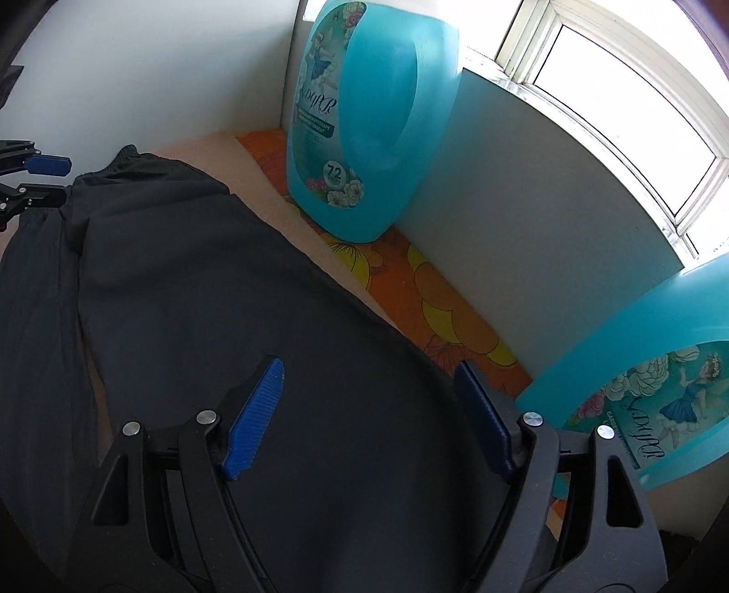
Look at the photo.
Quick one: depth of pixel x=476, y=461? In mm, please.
approx. 160 millimetres
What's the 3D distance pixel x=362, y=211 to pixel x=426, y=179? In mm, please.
approx. 66 millimetres
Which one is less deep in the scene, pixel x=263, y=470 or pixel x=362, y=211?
pixel x=263, y=470
